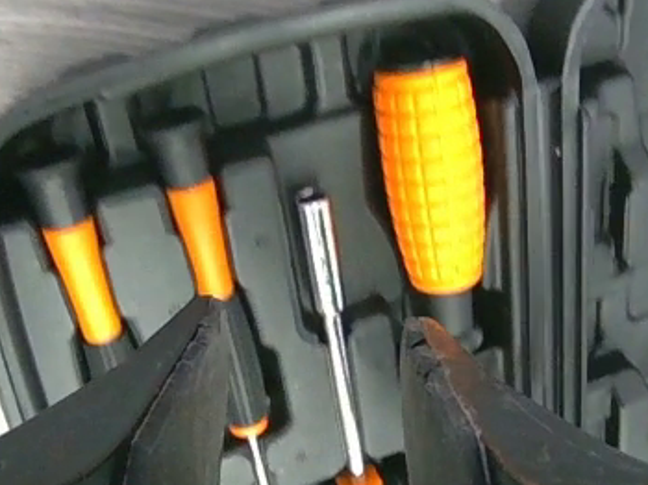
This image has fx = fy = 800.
How far off is the tool kit from whoever took this picture? 0.246 m
Not the length, the width: how wide is the orange ribbed handle located at [428, 130]? 0.025 m
how far the silver shaft located at [313, 204] from the orange-handled screwdriver located at [178, 149] 0.038 m
